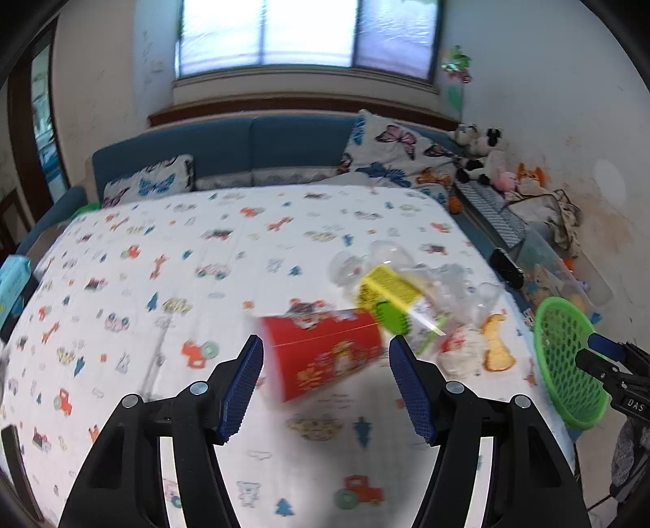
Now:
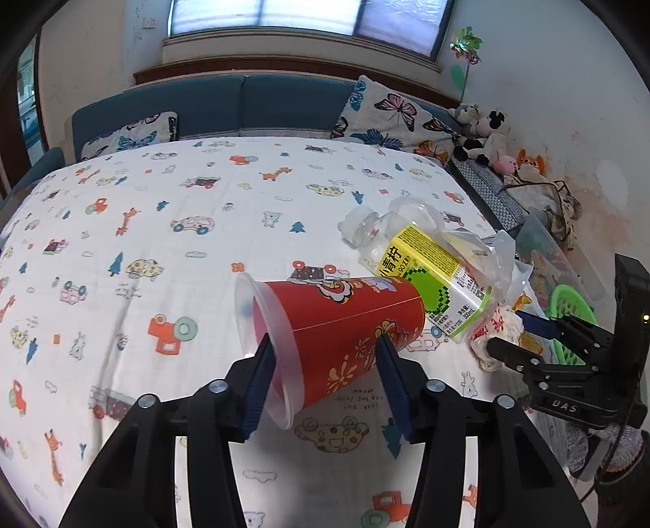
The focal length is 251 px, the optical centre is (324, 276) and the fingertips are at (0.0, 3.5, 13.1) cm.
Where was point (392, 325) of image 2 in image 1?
[349, 344]
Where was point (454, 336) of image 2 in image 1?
[422, 352]
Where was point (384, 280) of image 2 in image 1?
[349, 312]
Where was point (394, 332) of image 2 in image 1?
[353, 348]
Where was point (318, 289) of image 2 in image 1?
[292, 320]
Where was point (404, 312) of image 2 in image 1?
[360, 335]
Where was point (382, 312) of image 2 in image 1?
[340, 335]
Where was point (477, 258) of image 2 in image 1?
[430, 289]
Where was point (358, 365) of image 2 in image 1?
[323, 371]
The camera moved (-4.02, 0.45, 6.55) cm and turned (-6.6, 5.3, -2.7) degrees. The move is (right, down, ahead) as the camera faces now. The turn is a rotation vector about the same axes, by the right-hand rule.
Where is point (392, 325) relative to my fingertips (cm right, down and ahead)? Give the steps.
Match in image 1: (349, 344)
Lens distortion: small
With the camera's turn undone = (349, 344) rotated by (6.6, -5.3, 2.7) degrees = (323, 314)
Parallax in x = 323 - 392 = -69 px
Pixels from centre = 323 - 324 = -1 px
Depth = (focal length * move right - pixels from centre * move ahead) / parallax = (251 * (-4.02) - (-1) * 6.55) / (-69) = (-1009.02 - (-6.55)) / (-69) = -1002.47 / (-69) = 14.5 cm
Right of the camera: about 4.1 cm
Down from the camera: about 3.0 cm
Offset = (right, down, depth) - fingertips = (4.1, 3.0, 14.5) - (0.0, 3.5, 13.1) = (4.1, -0.5, 1.4) cm
Would closing now pinch that exact spot? maybe
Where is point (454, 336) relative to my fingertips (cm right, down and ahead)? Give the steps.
Match in image 1: (422, 352)
Lens distortion: too large to triangulate
Depth by eye: about 20.7 cm
Right of the camera: about 12.1 cm
Down from the camera: about 5.6 cm
Offset = (right, down, depth) - fingertips = (12.1, 5.6, 20.7) - (0.0, 3.5, 13.1) = (12.1, 2.1, 7.6) cm
Would closing now pinch that exact spot? no
